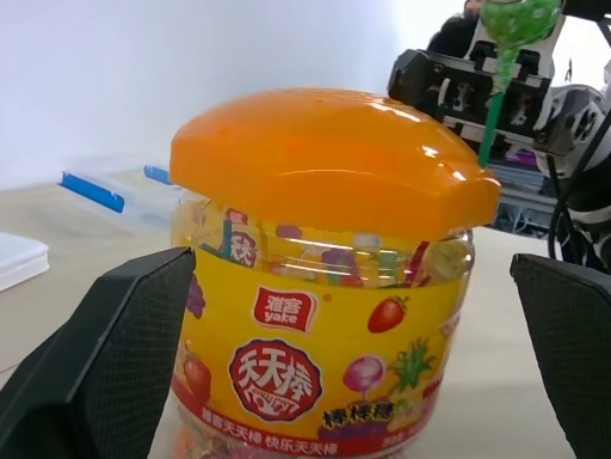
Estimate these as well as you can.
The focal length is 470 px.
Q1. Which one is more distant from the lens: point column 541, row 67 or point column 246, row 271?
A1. Given point column 541, row 67 and point column 246, row 271, the farther one from the lens is point column 541, row 67.

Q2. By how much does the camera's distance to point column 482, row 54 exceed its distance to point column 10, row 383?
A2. How much farther point column 482, row 54 is than point column 10, row 383 from the camera: 18.2 centimetres.

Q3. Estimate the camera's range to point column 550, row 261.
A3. The camera sees point column 550, row 261 at a depth of 9.1 centimetres.

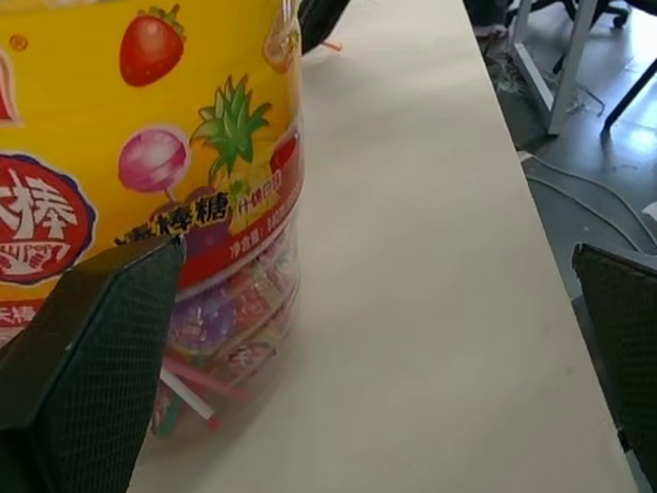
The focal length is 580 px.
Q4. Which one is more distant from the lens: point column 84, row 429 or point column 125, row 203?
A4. Given point column 84, row 429 and point column 125, row 203, the farther one from the lens is point column 125, row 203.

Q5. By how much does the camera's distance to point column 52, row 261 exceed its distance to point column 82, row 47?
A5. How much farther point column 52, row 261 is than point column 82, row 47 from the camera: 2.1 centimetres.

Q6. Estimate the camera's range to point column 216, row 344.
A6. The camera sees point column 216, row 344 at a depth of 16.9 centimetres.

